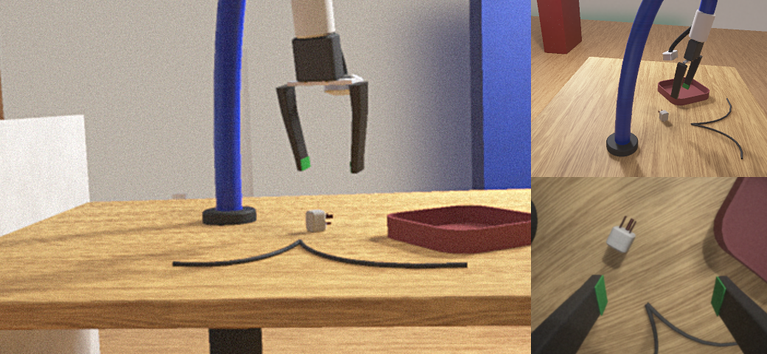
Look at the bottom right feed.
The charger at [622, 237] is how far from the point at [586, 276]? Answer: Approx. 0.089 m.
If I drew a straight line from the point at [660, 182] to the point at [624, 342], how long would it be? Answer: Approx. 0.240 m.
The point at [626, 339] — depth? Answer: Approx. 0.238 m.
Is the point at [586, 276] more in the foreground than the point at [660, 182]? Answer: No.
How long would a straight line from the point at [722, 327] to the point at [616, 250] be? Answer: Approx. 0.197 m.
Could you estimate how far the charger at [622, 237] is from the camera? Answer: Approx. 0.167 m.
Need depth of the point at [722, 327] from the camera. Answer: Approx. 0.223 m.
